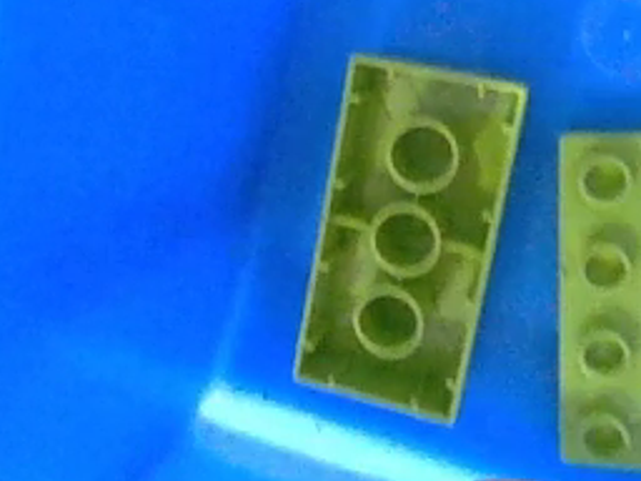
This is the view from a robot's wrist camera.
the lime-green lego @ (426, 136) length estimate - 62 mm.
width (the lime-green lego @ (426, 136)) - 31 mm.
